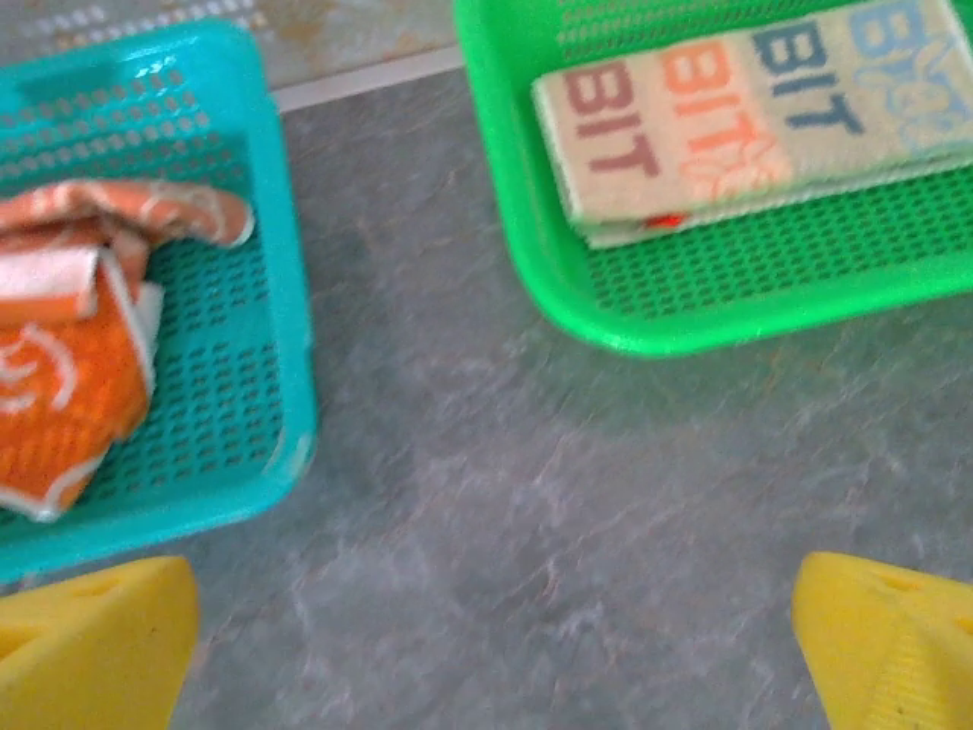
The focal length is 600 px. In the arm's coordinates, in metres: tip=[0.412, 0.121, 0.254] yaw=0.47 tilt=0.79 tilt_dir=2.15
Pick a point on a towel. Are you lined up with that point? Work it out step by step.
Towel: at (843, 99)
Going straight down, the gripper lands at: (542, 569)
Error right in the picture: about 0.193 m
Error up in the picture: about 0.269 m
Picture right, in the arm's axes = (cos(yaw), sin(yaw)) = (cos(0.47), sin(0.47)) = (0.892, 0.453)
Picture up, in the arm's axes = (-sin(yaw), cos(yaw)) = (-0.453, 0.892)
Move = error right * picture right + error up * picture up = 0.193 * (0.892, 0.453) + 0.269 * (-0.453, 0.892) = (0.050, 0.327) m
Target = tip + move = (0.412, 0.121) + (0.050, 0.327) = (0.462, 0.448) m
Distance to move = sqrt(0.050^2 + 0.327^2) = 0.331 m
Lined up (within 0.02 m)? 0.331 >= 0.02, so no
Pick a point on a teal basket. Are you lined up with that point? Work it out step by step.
Teal basket: at (174, 105)
Going straight down, the gripper lands at: (542, 569)
Error right in the picture: about -0.201 m
Error up in the picture: about 0.253 m
Picture right, in the arm's axes = (cos(yaw), sin(yaw)) = (cos(0.47), sin(0.47)) = (0.892, 0.453)
Picture up, in the arm's axes = (-sin(yaw), cos(yaw)) = (-0.453, 0.892)
Move = error right * picture right + error up * picture up = -0.201 * (0.892, 0.453) + 0.253 * (-0.453, 0.892) = (-0.294, 0.135) m
Target = tip + move = (0.412, 0.121) + (-0.294, 0.135) = (0.118, 0.256) m
Distance to move = sqrt((-0.294)^2 + 0.135^2) = 0.324 m
Lined up (within 0.02 m)? 0.324 >= 0.02, so no
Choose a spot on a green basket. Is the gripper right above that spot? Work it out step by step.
Green basket: at (798, 266)
Going straight down, the gripper lands at: (542, 569)
Error right in the picture: about 0.158 m
Error up in the picture: about 0.169 m
Picture right, in the arm's axes = (cos(yaw), sin(yaw)) = (cos(0.47), sin(0.47)) = (0.892, 0.453)
Picture up, in the arm's axes = (-sin(yaw), cos(yaw)) = (-0.453, 0.892)
Move = error right * picture right + error up * picture up = 0.158 * (0.892, 0.453) + 0.169 * (-0.453, 0.892) = (0.064, 0.222) m
Target = tip + move = (0.412, 0.121) + (0.064, 0.222) = (0.476, 0.343) m
Distance to move = sqrt(0.064^2 + 0.222^2) = 0.231 m
Lined up (within 0.02 m)? 0.231 >= 0.02, so no
